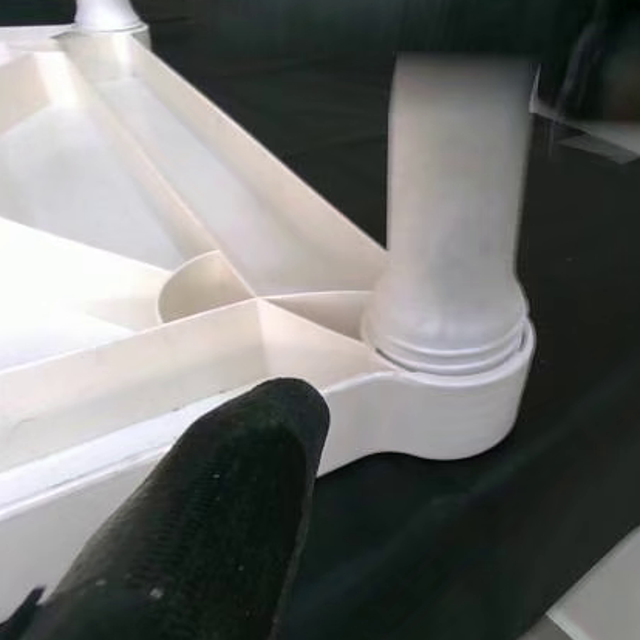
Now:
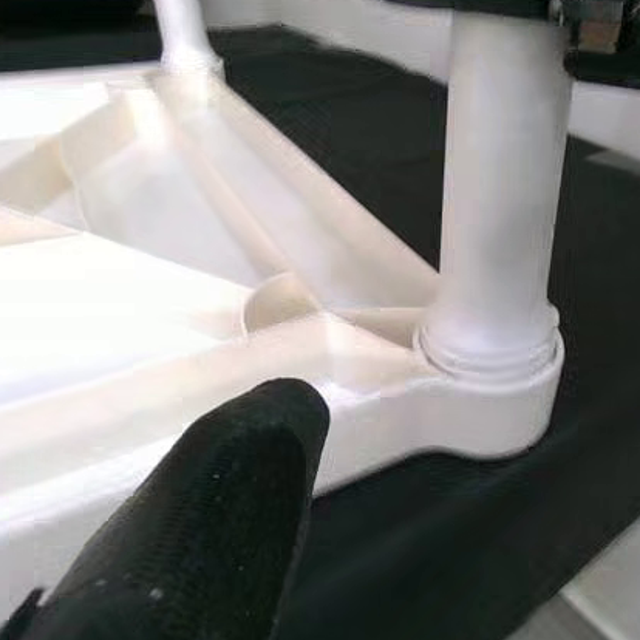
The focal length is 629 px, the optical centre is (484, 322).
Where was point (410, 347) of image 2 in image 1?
[357, 337]
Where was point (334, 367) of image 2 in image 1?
[269, 360]
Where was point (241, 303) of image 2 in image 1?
[157, 288]
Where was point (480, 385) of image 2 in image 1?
[438, 382]
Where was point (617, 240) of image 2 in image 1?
[591, 226]
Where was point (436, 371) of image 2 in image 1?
[388, 364]
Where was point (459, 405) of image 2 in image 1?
[414, 405]
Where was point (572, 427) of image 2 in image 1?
[544, 429]
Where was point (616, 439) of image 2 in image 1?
[591, 443]
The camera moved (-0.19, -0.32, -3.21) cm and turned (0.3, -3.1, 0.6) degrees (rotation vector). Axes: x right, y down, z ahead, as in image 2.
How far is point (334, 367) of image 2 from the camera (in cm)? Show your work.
Same point in image 1: (269, 360)
Lens distortion: small
Without the rotation = (269, 360) rotated by (-0.3, 3.1, -0.6) degrees = (307, 365)
Shift in x = 307 - 334 = -27 px
Pixels from centre = 307 - 484 = -177 px
Depth = (focal length * move right - pixels from centre * move ahead) / shift = (629 * (-0.19) - (-177) * (-3.21)) / (-27) = (-119.51 - 568.17) / (-27) = -687.68 / (-27) = 25.5 cm
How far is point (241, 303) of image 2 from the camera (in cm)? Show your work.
Same point in image 1: (157, 288)
Lens distortion: small
Without the rotation = (157, 288) rotated by (-0.3, 3.1, -0.6) degrees = (199, 295)
Shift in x = 199 - 241 = -42 px
Pixels from centre = 199 - 484 = -285 px
Depth = (focal length * move right - pixels from centre * move ahead) / shift = (629 * (-0.19) - (-285) * (-3.21)) / (-42) = (-119.51 - 914.85) / (-42) = -1034.36 / (-42) = 24.6 cm
